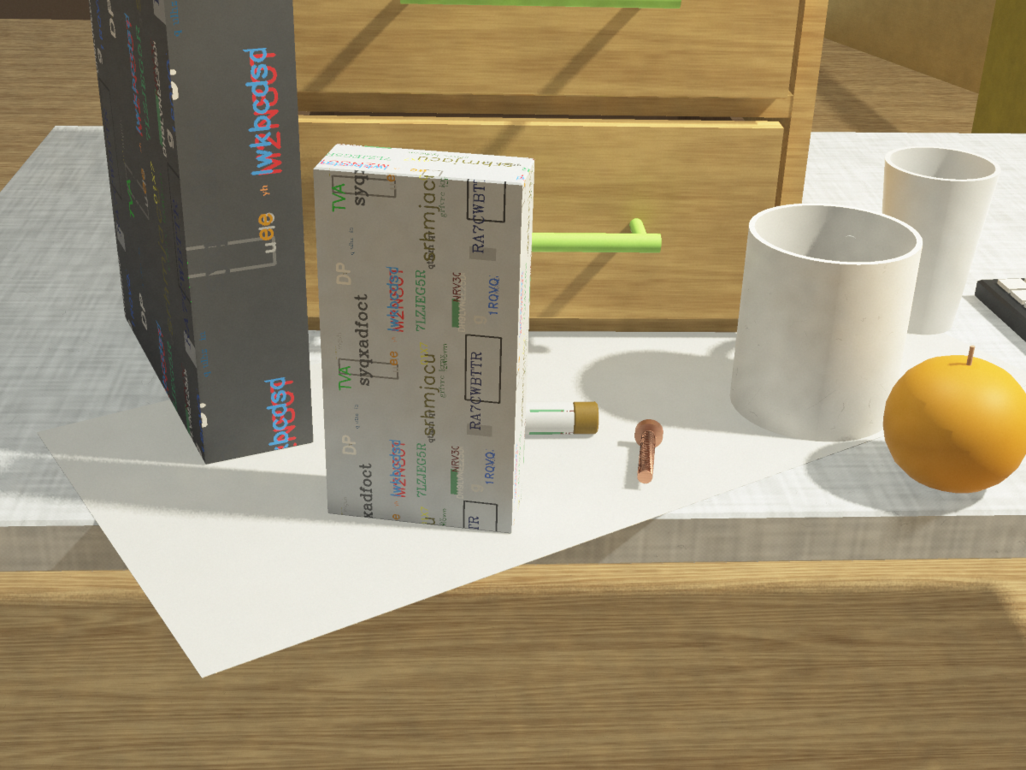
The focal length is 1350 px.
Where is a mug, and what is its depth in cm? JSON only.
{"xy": [822, 319], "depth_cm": 70.0}
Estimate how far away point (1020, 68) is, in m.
3.16
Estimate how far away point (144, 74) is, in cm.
65.4
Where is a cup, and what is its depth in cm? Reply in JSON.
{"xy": [940, 222], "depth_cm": 81.7}
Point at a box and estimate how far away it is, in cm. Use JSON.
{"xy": [424, 333], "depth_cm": 60.2}
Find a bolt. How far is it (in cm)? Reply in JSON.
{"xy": [647, 443], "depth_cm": 70.3}
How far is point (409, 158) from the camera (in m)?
0.59
